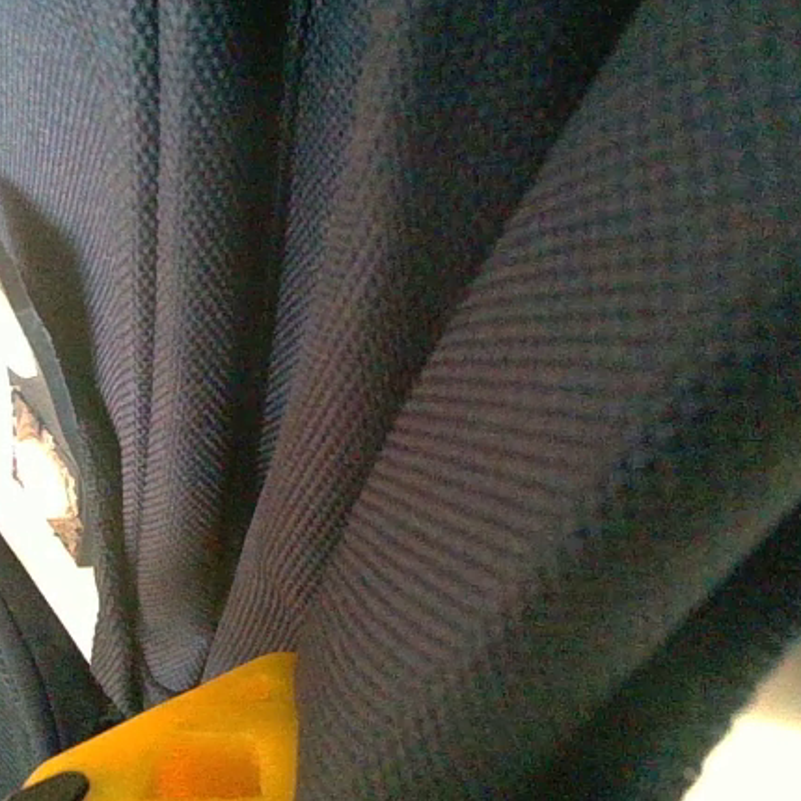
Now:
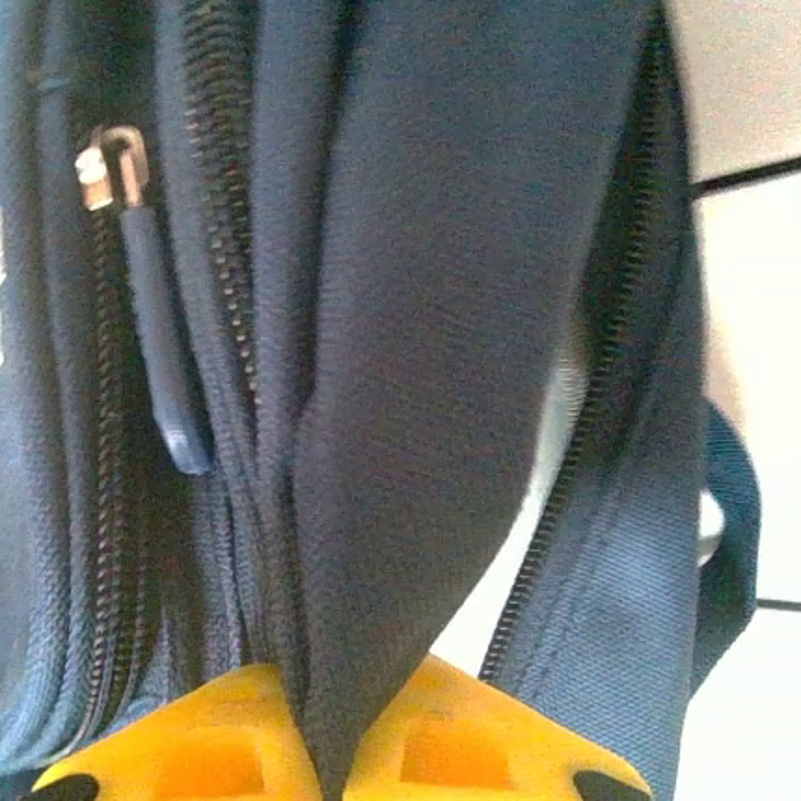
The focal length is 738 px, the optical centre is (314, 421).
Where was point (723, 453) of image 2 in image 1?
out of view
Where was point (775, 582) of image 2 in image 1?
out of view
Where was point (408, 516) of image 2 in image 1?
moved
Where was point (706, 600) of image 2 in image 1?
out of view
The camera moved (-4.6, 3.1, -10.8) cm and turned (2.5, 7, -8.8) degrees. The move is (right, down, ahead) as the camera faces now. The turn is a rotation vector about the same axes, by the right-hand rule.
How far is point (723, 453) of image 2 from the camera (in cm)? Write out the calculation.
Same point in image 1: out of view, so can't triangulate
Depth ≈ 16.5 cm
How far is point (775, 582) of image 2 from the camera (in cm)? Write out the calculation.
Same point in image 1: out of view, so can't triangulate
Depth ≈ 17.0 cm
